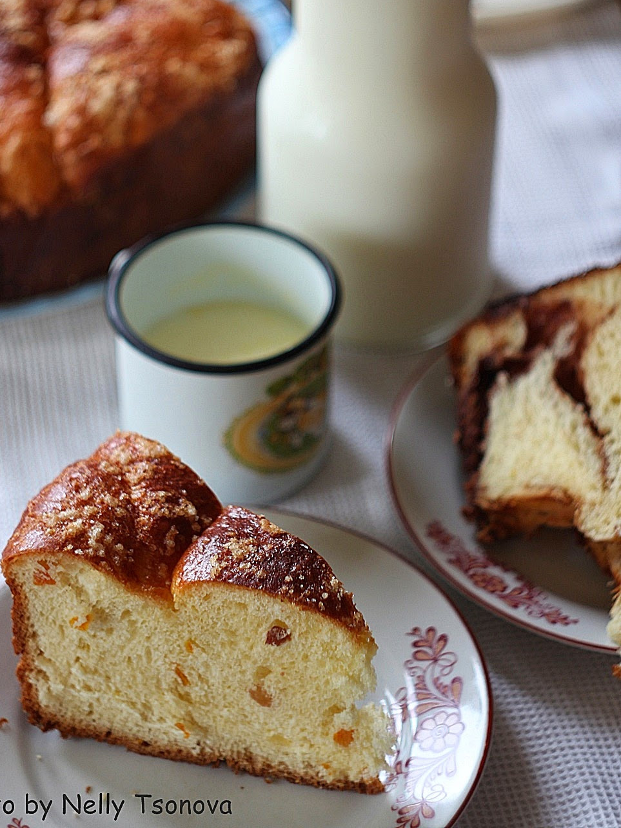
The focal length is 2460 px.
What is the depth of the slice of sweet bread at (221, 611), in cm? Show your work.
Edge pixels: (13, 645), (377, 648)
Physical size: about 11.0 cm
Size in pixels = sqrt((377 - 13)^2 + (648 - 645)^2) = 364 px
Depth = focal length * physical size / size in pixels = 2460 * 11.0 / 364 = 74.3 cm
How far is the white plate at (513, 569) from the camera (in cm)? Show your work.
Edge pixels: (413, 376), (614, 653)
Physical size: about 11.2 cm
Size in pixels = sqrt((614 - 413)^2 + (653 - 376)^2) = 342 px
Depth = focal length * physical size / size in pixels = 2460 * 11.2 / 342 = 80.6 cm
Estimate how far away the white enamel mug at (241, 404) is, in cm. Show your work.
Edge pixels: (223, 222), (223, 504)
Physical size: about 9.6 cm
Size in pixels = 504 - 222 = 282 px
Depth = focal length * physical size / size in pixels = 2460 * 9.6 / 282 = 83.7 cm
